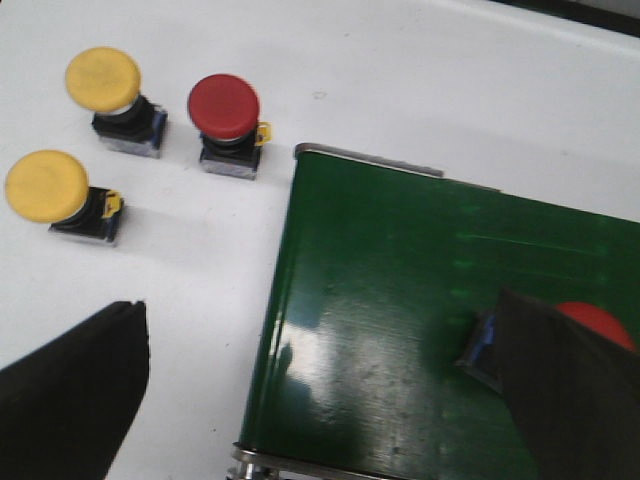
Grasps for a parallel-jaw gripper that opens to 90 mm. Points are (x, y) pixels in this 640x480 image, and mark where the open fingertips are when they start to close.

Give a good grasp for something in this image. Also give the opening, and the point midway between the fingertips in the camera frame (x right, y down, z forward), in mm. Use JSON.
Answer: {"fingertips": [[69, 129], [167, 83]], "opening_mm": 60, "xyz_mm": [-116, -65, 285]}

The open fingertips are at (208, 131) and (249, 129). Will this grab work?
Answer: No

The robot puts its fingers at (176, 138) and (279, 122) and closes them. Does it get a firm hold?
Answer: Yes

